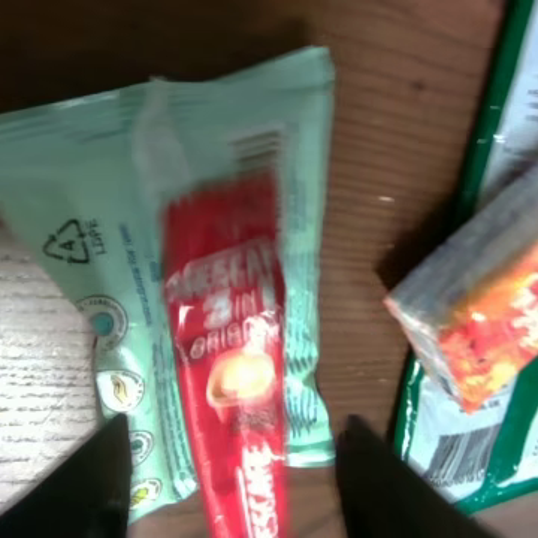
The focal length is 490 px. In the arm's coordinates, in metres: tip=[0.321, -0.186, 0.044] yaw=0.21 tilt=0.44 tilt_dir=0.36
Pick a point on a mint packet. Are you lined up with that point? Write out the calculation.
Mint packet: pixel (42, 156)
Going straight down, the gripper lands at: (184, 376)
Error right in the image ~ -0.025 m
Error up in the image ~ 0.052 m
Image right, in the arm's axes = (cos(yaw), sin(yaw)) = (cos(0.21), sin(0.21)) = (0.978, 0.208)
Image up, in the arm's axes = (-sin(yaw), cos(yaw)) = (-0.208, 0.978)
Move = error right * image right + error up * image up = -0.025 * (0.978, 0.208) + 0.052 * (-0.208, 0.978) = (-0.035, 0.046) m
New position = tip + move = (0.321, -0.186) + (-0.035, 0.046) = (0.286, -0.140) m
Distance to move = sqrt((-0.035)**2 + 0.046**2) = 0.058 m
Lined up (within 0.02 m)? 0.058 >= 0.02, so no
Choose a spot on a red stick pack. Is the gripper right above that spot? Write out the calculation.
Red stick pack: pixel (221, 263)
Going straight down, the gripper lands at: (184, 376)
Error right in the image ~ 0.010 m
Error up in the image ~ 0.027 m
Image right, in the arm's axes = (cos(yaw), sin(yaw)) = (cos(0.21), sin(0.21)) = (0.978, 0.208)
Image up, in the arm's axes = (-sin(yaw), cos(yaw)) = (-0.208, 0.978)
Move = error right * image right + error up * image up = 0.010 * (0.978, 0.208) + 0.027 * (-0.208, 0.978) = (0.004, 0.028) m
New position = tip + move = (0.321, -0.186) + (0.004, 0.028) = (0.325, -0.158) m
Distance to move = sqrt(0.004**2 + 0.028**2) = 0.028 m
Lined up (within 0.02 m)? 0.028 >= 0.02, so no
